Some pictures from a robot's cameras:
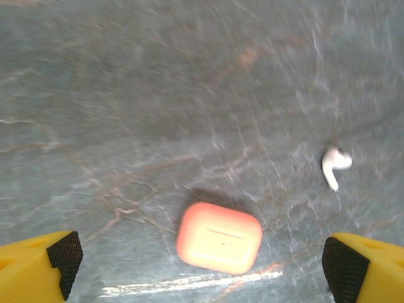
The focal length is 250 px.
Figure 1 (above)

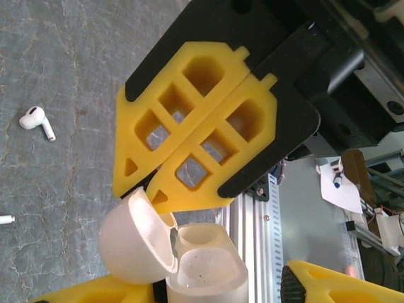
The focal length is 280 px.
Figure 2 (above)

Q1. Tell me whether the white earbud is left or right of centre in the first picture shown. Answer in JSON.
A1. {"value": "right"}

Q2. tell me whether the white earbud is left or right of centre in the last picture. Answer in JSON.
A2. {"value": "left"}

